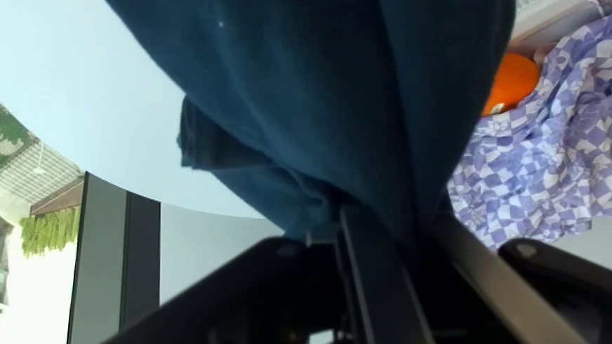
Question: distance from camera to pixel (470, 181)?
Answer: 55.3 centimetres

Question: Is pixel (501, 153) located more distant from the camera compared to pixel (144, 142)? Reply YES or NO.
Answer: NO

Question: Using depth, how far is pixel (138, 251) from pixel (144, 142)?
Answer: 94.8 centimetres

Question: Distance from camera: which is greater, pixel (138, 251) or pixel (40, 95)?
Answer: pixel (138, 251)

